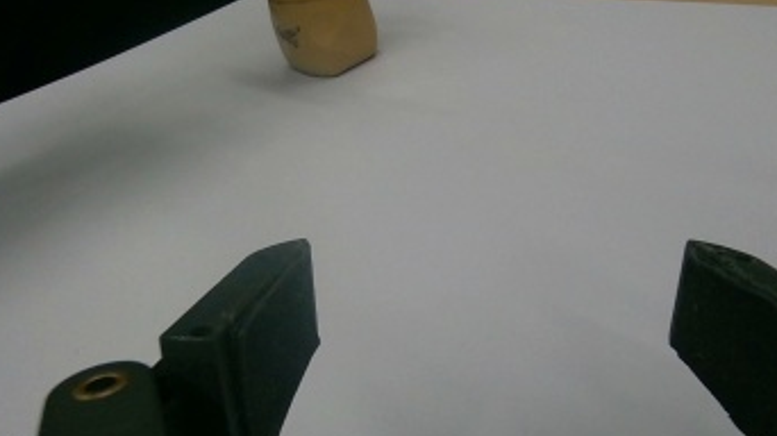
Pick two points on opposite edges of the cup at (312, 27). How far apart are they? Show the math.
True span ≈ 7.7 cm
Edge pixels: (273, 27), (376, 27)
Span in pixels = 376 - 273 = 103 px
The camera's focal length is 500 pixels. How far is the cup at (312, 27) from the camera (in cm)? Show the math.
Distance = focal length × true span / span in pixels = 500 × 7.7 / 103 = 37.4 cm
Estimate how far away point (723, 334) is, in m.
0.086
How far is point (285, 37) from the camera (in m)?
0.375
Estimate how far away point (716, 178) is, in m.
0.226
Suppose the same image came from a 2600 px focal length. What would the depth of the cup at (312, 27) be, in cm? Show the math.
Distance = focal length × true span / span in pixels = 2600 × 7.7 / 103 = 194.4 cm
